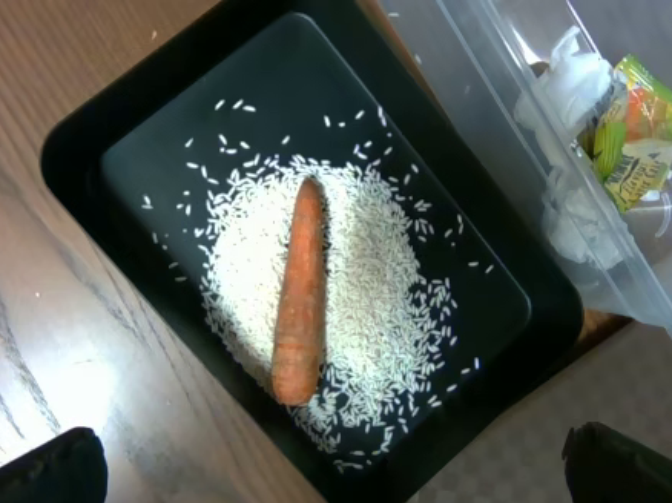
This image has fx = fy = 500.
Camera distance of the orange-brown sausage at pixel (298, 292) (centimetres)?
28.2 centimetres.
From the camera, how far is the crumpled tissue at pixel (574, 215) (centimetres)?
26.3 centimetres.
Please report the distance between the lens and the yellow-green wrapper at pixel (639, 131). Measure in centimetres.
28.3 centimetres.
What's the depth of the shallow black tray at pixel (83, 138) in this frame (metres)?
0.263 metres.
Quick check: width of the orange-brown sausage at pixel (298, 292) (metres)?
0.025 metres.
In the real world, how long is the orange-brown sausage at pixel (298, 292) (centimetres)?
13.1 centimetres.
